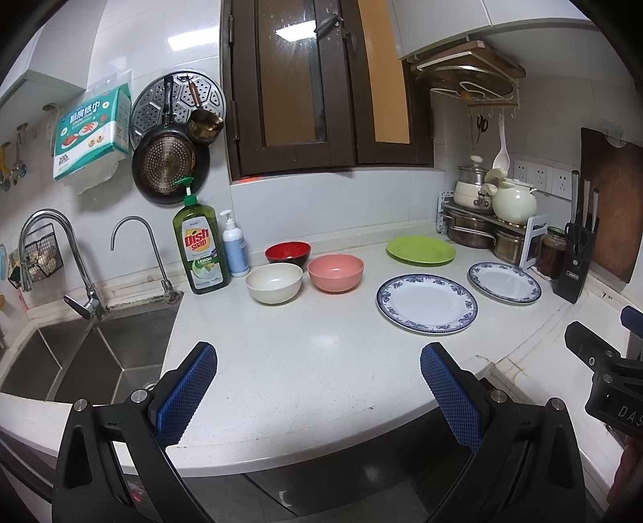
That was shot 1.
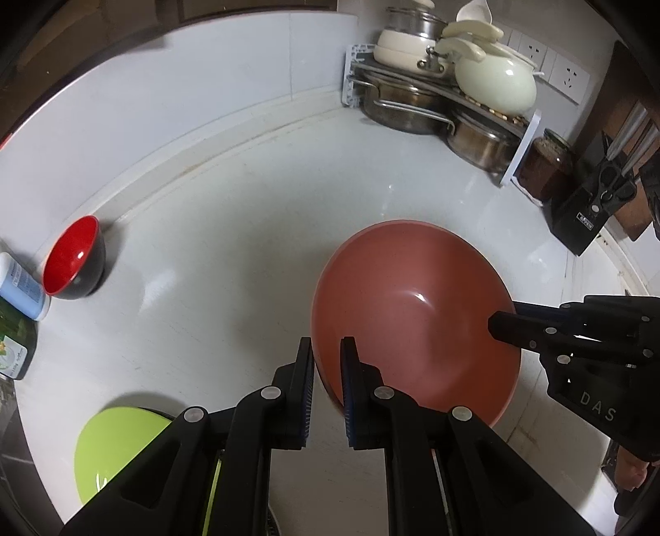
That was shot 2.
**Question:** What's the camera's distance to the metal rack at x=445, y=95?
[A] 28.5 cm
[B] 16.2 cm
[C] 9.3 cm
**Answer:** [A] 28.5 cm

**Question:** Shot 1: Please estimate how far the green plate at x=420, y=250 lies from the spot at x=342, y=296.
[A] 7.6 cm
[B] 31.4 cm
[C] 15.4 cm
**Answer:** [B] 31.4 cm

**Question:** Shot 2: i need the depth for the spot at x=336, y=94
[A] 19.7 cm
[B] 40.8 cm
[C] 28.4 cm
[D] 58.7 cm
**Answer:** [B] 40.8 cm

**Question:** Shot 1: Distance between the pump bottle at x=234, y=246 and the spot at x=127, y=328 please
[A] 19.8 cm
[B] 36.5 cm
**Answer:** [B] 36.5 cm

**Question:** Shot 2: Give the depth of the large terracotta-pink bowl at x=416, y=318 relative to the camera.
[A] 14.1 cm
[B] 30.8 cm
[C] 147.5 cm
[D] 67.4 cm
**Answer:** [A] 14.1 cm

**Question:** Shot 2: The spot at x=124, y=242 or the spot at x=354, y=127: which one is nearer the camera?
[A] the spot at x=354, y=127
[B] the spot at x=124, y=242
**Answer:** [B] the spot at x=124, y=242

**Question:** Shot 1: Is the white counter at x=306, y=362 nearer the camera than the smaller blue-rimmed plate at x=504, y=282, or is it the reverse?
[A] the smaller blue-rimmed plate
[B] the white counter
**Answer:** [B] the white counter

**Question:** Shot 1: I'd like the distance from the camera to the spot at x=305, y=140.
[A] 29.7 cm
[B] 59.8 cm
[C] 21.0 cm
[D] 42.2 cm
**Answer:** [B] 59.8 cm

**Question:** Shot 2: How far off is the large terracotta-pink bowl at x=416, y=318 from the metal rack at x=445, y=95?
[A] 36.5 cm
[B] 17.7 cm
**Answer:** [A] 36.5 cm

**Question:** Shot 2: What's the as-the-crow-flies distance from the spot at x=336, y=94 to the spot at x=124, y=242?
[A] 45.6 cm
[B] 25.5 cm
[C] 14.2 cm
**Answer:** [A] 45.6 cm

